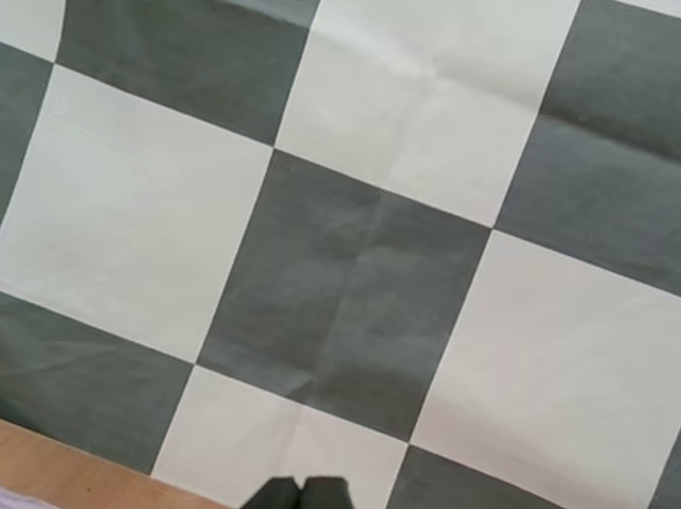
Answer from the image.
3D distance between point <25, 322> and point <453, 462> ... 300 millimeters
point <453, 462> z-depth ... 439 millimeters
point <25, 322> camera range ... 467 millimeters
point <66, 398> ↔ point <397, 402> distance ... 220 millimeters
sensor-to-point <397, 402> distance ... 446 millimeters
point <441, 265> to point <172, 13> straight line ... 234 millimeters
